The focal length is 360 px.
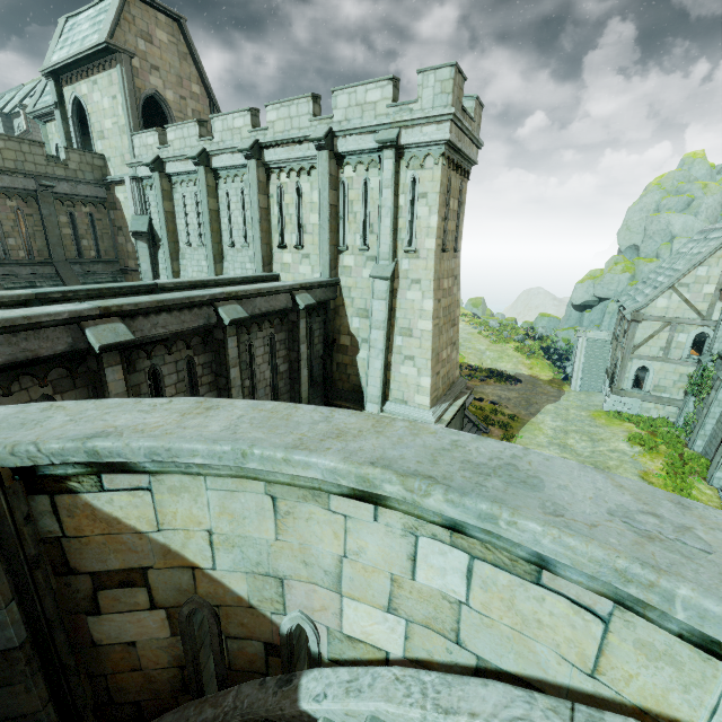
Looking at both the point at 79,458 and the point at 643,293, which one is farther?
the point at 643,293

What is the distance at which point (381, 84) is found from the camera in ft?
39.5

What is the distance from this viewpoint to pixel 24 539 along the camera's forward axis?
2.59 metres

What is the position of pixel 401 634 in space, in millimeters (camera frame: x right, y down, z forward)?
(307, 2096, 2766)

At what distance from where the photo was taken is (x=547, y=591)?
6.83 feet

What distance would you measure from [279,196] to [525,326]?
142ft

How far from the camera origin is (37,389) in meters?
7.02

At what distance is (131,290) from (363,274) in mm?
7982

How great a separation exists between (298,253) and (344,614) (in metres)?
14.7

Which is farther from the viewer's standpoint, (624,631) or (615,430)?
(615,430)

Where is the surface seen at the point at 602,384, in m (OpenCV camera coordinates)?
(20.95, 2.00, 31.25)

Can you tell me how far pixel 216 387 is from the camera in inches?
424

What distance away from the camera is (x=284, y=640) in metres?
3.18

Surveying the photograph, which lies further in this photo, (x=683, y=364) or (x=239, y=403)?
(x=683, y=364)

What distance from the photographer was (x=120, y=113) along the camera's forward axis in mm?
18812

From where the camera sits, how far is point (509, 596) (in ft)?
7.30

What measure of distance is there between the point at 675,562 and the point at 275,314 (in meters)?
11.8

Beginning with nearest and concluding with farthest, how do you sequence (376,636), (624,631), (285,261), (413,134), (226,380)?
(624,631) < (376,636) < (226,380) < (413,134) < (285,261)

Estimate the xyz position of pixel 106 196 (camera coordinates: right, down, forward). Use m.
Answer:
(-14.63, -9.44, 20.77)

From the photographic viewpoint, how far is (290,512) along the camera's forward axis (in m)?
2.80

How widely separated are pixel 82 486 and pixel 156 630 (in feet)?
5.23

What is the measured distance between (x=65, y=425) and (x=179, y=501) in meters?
1.04

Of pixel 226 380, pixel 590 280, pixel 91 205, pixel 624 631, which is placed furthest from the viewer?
pixel 590 280
